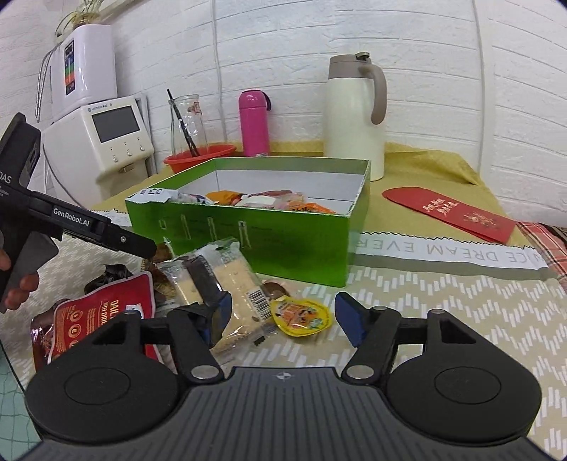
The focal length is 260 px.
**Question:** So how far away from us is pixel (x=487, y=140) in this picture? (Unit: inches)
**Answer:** Roughly 18.1 inches

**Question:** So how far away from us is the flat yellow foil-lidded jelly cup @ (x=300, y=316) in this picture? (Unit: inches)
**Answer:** Roughly 7.2 inches

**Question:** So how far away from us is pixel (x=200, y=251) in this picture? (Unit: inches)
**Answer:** Roughly 8.0 inches

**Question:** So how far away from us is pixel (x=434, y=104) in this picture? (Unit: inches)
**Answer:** Roughly 19.1 inches

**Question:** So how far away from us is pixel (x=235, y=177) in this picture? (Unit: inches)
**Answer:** Roughly 18.4 inches

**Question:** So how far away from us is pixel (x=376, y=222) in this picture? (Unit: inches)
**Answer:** Roughly 13.5 inches

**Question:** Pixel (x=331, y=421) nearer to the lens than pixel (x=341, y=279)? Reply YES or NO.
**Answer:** YES

